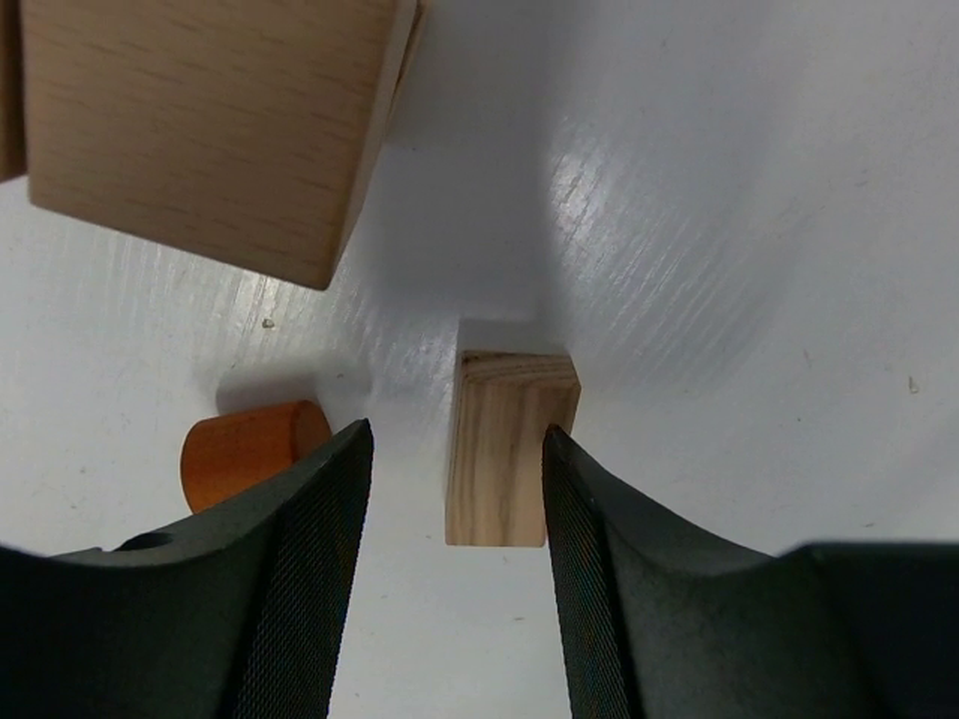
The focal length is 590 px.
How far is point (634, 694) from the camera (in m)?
0.066
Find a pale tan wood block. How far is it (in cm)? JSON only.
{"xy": [510, 451], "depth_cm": 15.6}
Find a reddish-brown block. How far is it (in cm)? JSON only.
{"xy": [247, 454], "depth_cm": 14.2}
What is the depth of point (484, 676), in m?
0.238
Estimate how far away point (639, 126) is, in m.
0.126
